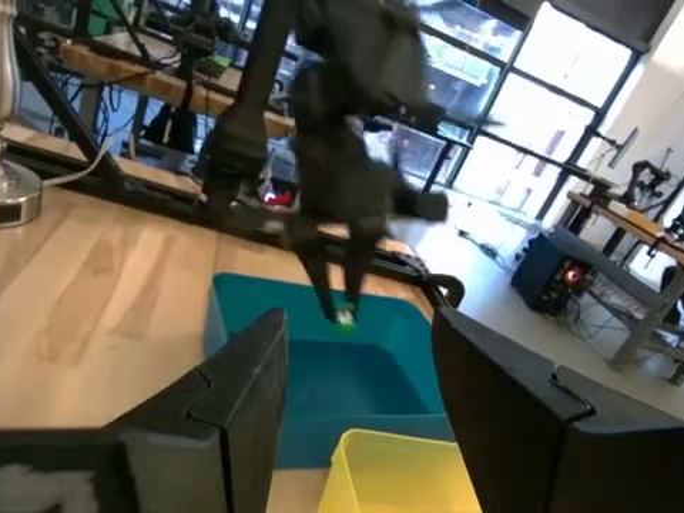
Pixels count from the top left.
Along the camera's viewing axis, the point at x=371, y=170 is 33.0 cm out.
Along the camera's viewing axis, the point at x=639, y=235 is 329.1 cm out.
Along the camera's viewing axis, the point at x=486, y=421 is 8.0 cm out.
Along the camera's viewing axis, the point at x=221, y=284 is 46.7 cm out.
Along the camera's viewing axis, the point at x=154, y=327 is 45.7 cm out.
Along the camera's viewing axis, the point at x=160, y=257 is 57.7 cm out.
